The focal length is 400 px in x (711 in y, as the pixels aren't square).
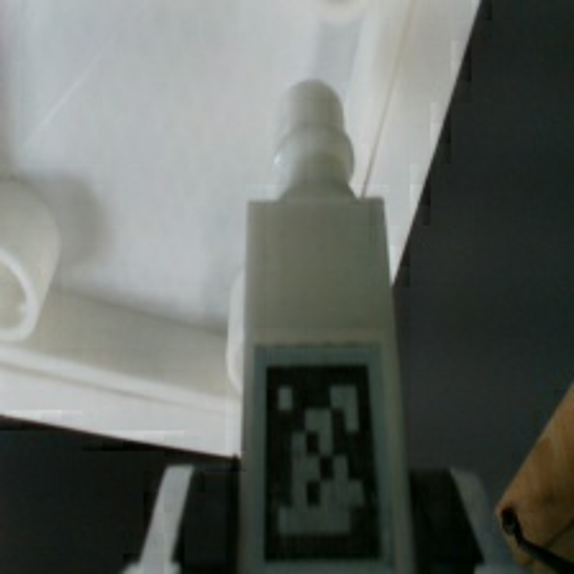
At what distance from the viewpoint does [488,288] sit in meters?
0.217

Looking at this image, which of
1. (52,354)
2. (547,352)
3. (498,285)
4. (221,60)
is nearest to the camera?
(221,60)

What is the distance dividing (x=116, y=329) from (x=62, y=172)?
4.9 centimetres

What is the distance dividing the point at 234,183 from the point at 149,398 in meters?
0.074

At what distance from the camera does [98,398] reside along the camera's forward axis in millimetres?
198

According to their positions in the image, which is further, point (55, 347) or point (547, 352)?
point (547, 352)

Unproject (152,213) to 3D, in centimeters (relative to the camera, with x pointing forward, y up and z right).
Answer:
(18.8, 1.8, -6.4)

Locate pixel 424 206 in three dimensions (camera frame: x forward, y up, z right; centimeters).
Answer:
(19.4, 2.1, 6.4)

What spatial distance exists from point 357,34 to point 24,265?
14.7cm

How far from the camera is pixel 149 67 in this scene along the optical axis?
0.530 ft

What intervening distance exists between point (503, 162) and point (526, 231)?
31 mm

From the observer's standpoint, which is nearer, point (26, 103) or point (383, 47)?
point (383, 47)

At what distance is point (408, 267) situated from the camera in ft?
0.687

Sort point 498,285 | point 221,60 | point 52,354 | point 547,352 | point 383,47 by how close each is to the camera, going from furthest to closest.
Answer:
point 547,352 > point 498,285 > point 52,354 > point 221,60 > point 383,47

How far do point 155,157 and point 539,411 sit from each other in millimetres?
246

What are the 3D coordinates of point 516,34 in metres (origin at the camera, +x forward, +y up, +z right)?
(0.163, 0.056, 0.090)

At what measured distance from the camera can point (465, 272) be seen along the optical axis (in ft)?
0.696

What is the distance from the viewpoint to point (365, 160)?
151mm

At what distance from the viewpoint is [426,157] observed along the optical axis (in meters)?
0.150

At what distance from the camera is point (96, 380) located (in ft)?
0.636

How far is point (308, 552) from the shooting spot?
69mm

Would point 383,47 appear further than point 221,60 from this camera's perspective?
No

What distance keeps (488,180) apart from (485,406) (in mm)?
103
